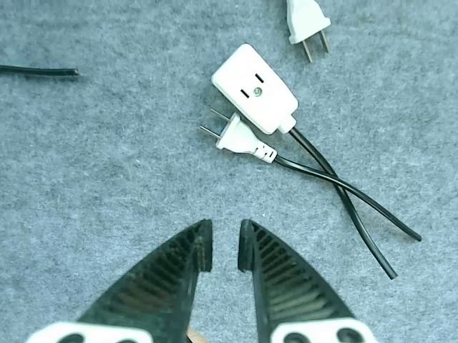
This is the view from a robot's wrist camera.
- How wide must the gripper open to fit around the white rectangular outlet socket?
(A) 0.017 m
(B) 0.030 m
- (B)
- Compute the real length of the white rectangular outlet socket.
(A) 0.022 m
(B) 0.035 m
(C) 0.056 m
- (C)
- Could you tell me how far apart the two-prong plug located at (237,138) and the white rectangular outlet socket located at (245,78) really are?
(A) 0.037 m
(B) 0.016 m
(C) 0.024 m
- (A)
